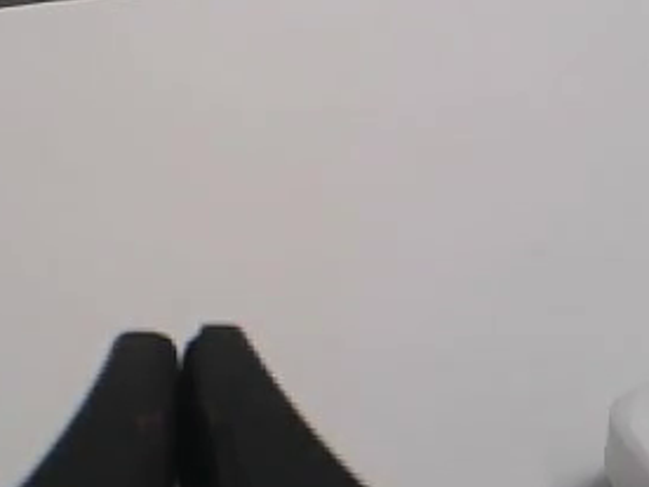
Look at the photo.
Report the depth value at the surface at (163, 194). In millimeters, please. Around 481 millimeters
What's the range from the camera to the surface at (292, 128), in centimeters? Around 51.4 centimeters
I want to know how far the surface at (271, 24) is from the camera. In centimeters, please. Around 59.8 centimeters
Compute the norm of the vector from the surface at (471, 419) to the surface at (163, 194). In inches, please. Around 6.8 inches
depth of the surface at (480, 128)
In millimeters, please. Around 502 millimeters
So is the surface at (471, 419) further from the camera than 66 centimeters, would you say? No
